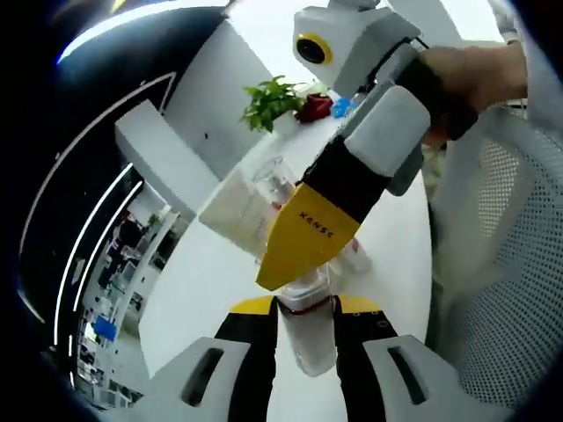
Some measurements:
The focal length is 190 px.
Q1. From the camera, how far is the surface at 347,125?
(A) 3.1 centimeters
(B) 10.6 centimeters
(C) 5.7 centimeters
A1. (C)

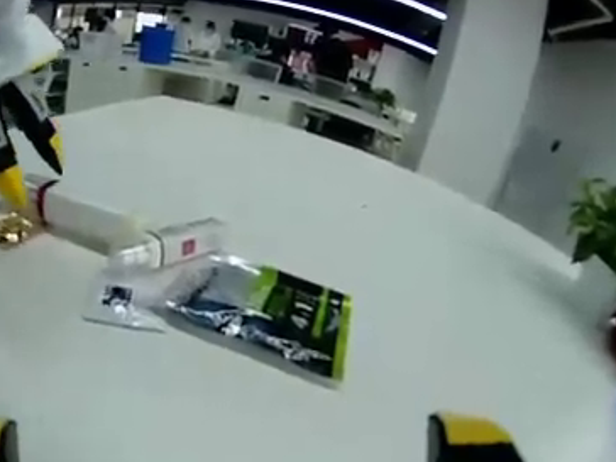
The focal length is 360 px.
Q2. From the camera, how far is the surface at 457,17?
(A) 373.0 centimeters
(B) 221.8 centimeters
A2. (B)

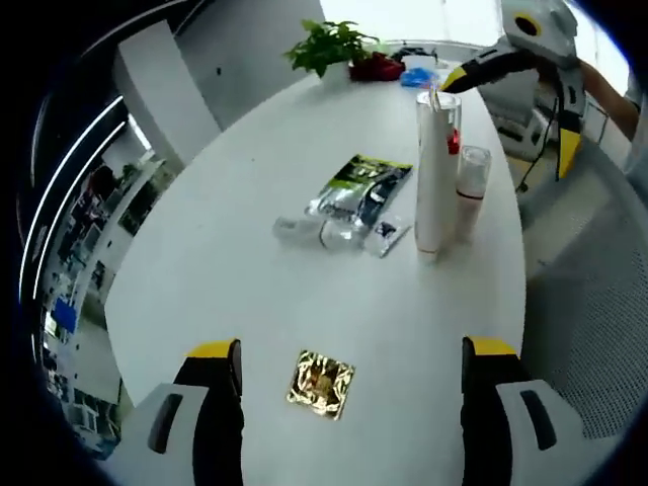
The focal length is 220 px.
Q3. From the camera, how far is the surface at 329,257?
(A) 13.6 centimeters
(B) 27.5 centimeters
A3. (B)

